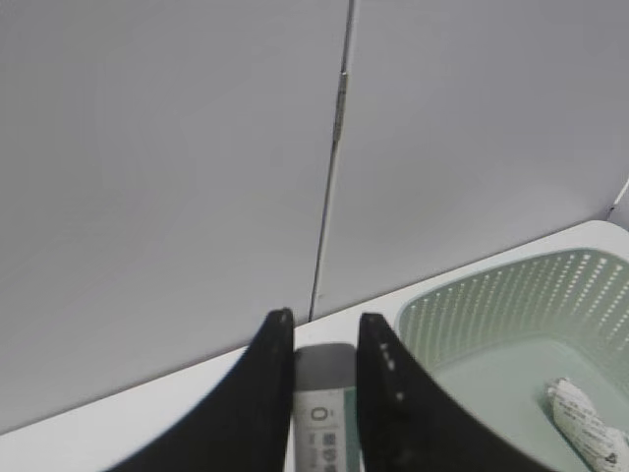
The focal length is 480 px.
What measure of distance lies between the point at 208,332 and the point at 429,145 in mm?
205

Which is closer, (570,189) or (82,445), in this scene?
(82,445)

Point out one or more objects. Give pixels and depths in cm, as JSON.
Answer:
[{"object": "grey-white eraser", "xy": [326, 405], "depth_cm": 10.6}, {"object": "crumpled waste paper", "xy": [589, 429], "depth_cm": 31.4}]

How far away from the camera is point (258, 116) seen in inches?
10.03

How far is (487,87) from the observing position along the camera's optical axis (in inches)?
12.88

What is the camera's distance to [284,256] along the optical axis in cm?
33.4

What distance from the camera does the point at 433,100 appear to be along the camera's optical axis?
0.311 metres

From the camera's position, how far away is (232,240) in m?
0.301

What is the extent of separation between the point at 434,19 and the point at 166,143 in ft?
0.528

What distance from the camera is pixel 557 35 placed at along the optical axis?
1.075 feet

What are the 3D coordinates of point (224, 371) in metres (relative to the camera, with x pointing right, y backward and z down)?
(-0.066, -0.357, 0.112)

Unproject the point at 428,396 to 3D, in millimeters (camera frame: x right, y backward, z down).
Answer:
(19, -80, 29)

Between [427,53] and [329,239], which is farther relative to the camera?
[329,239]

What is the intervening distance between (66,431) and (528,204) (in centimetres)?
41.5

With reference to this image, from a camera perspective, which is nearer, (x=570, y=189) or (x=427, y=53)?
(x=427, y=53)

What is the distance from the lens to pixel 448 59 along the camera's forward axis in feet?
0.966

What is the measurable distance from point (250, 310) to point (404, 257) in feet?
0.459

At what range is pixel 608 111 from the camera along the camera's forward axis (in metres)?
0.421
